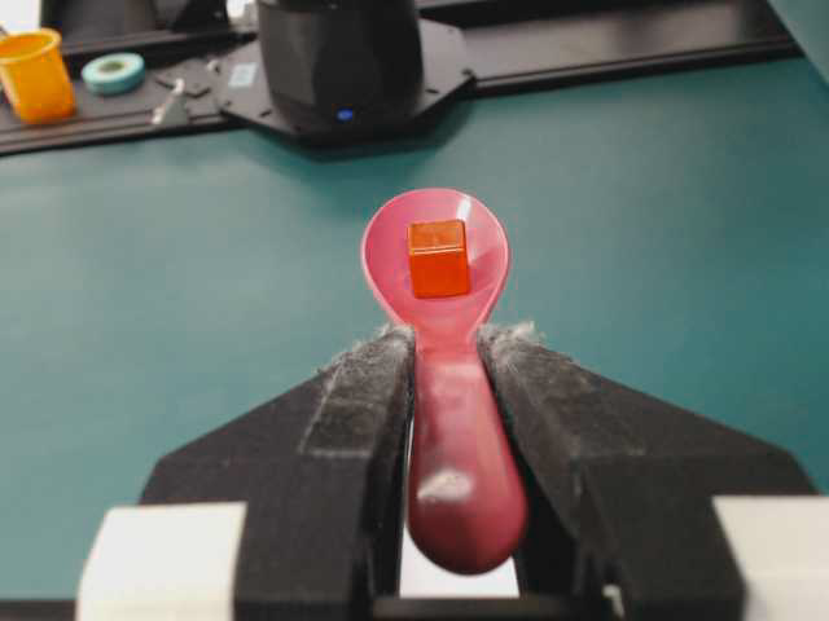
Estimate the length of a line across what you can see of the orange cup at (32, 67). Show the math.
Actual size ≈ 7.8 cm
Edges: (24, 31), (45, 123)
Apparent size = √((45 − 24)² + (123 − 31)²) = 94 px
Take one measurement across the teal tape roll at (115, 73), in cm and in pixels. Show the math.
Actual size ≈ 5.2 cm
Edges: (82, 75), (144, 75)
Apparent size = 144 − 82 = 62 px
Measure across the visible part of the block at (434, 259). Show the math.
Actual size ≈ 1.3 cm
Edges: (409, 262), (467, 256)
Apparent size = √((467 − 409)² + (262 − 256)²) = 58 px
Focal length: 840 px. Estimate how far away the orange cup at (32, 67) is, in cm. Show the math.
Depth = focal length × actual size / apparent size = 840 × 7.8 / 94 = 69.7 cm
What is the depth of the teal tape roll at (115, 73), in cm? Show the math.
Depth = focal length × actual size / apparent size = 840 × 5.2 / 62 = 70.5 cm
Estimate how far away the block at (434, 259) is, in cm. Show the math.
Depth = focal length × actual size / apparent size = 840 × 1.3 / 58 = 18.8 cm
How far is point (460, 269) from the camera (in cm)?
18.2
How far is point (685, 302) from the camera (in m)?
0.475
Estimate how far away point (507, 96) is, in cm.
66.9
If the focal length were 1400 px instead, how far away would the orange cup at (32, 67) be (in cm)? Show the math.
Depth = focal length × actual size / apparent size = 1400 × 7.8 / 94 = 116.2 cm
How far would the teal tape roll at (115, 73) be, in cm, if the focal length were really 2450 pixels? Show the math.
Depth = focal length × actual size / apparent size = 2450 × 5.2 / 62 = 205.5 cm
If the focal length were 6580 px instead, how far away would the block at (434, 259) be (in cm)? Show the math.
Depth = focal length × actual size / apparent size = 6580 × 1.3 / 58 = 147.5 cm
